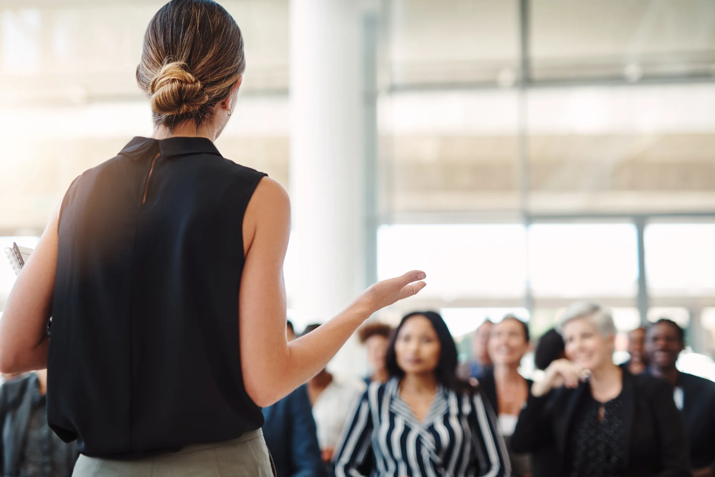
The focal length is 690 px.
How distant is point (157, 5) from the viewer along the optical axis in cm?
745

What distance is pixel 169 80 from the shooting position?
92cm

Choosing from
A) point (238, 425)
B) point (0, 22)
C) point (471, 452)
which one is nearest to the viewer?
point (238, 425)

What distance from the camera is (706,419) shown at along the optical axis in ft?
13.2

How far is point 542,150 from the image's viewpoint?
6824 mm

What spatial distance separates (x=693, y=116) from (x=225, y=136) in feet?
15.7

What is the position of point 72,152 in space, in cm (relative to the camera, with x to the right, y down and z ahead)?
(-310, -94, 753)

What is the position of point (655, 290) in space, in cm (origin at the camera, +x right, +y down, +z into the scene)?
(277, 48, 644)

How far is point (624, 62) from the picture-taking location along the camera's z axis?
22.5ft

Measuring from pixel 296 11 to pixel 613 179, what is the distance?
3437 millimetres

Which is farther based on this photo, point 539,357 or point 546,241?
point 546,241

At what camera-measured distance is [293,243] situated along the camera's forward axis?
6598 millimetres

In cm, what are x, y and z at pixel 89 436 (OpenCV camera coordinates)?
(-33, 25, 86)

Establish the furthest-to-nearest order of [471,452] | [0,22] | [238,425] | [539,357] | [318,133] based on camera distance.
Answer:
1. [0,22]
2. [318,133]
3. [539,357]
4. [471,452]
5. [238,425]

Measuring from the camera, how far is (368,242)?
673 centimetres

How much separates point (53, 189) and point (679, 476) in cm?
676

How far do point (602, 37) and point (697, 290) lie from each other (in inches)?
103

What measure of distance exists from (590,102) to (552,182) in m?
0.88

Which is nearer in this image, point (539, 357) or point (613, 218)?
point (539, 357)

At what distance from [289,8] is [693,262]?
4.80 metres

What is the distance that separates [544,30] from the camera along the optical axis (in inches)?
274

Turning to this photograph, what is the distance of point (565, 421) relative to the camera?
3.10 metres

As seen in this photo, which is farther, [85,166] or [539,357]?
[85,166]
